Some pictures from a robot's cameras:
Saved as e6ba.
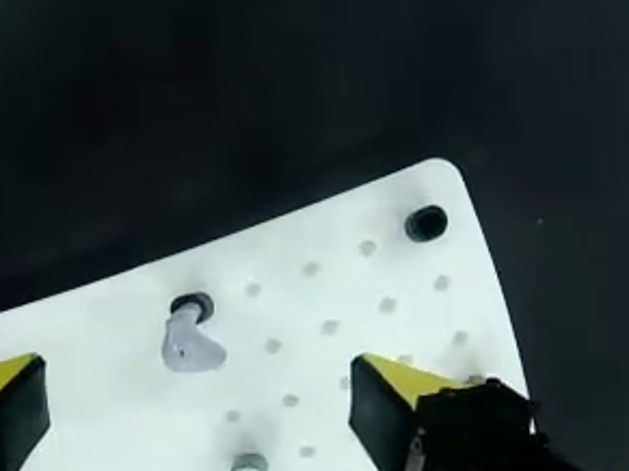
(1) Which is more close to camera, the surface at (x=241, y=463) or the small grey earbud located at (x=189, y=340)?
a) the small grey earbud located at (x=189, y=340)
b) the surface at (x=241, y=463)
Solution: a
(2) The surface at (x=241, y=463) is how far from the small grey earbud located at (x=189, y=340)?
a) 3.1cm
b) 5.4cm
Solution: b
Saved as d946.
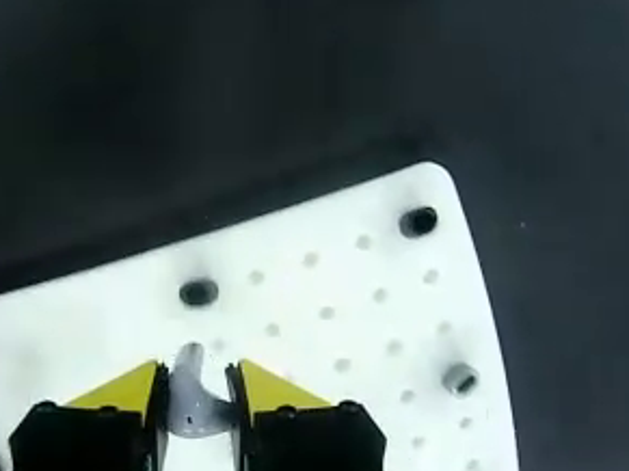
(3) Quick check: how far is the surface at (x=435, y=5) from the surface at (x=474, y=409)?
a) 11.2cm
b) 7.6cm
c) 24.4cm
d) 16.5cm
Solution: d
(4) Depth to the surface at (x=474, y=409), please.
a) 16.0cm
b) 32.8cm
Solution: a
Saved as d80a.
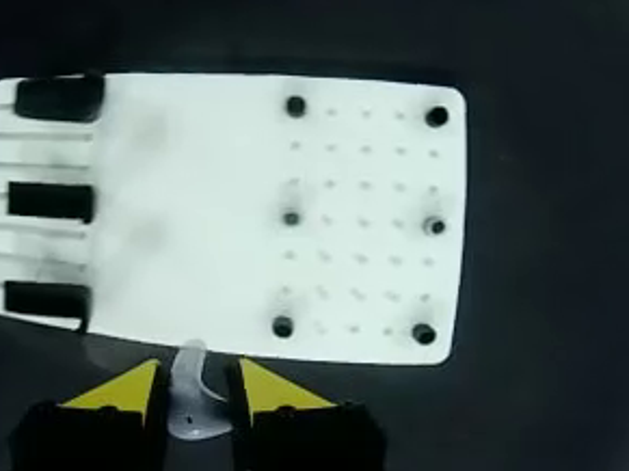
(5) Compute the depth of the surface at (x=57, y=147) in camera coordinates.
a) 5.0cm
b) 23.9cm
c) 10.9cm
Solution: b
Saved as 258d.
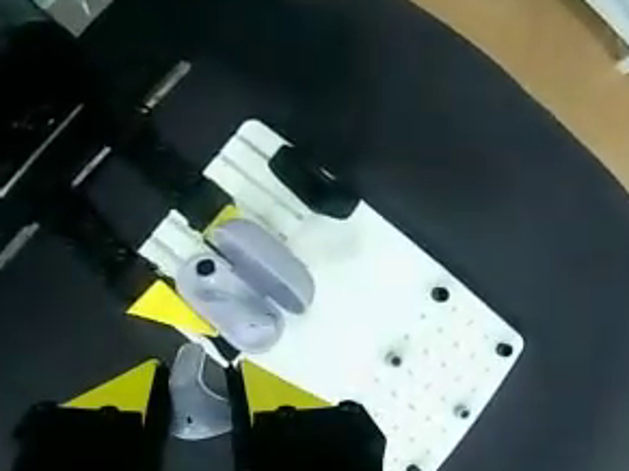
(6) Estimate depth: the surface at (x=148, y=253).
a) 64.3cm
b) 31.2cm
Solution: b
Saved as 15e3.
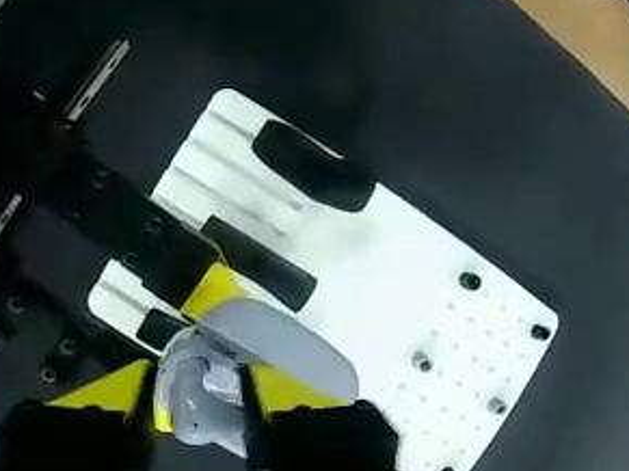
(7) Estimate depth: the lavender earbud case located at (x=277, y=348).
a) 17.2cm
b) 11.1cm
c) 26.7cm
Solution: b
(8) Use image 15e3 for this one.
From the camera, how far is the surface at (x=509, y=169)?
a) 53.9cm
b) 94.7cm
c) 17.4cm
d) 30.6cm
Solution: d
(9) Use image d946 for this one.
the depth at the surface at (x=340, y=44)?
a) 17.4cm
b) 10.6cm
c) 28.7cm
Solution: a
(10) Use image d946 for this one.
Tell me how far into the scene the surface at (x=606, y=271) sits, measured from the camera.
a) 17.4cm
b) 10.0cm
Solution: a
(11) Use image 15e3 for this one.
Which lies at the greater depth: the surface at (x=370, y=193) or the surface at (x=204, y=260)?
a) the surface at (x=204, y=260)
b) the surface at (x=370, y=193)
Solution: b
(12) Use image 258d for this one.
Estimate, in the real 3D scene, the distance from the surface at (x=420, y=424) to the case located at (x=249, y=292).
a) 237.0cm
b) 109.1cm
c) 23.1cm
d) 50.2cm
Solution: c
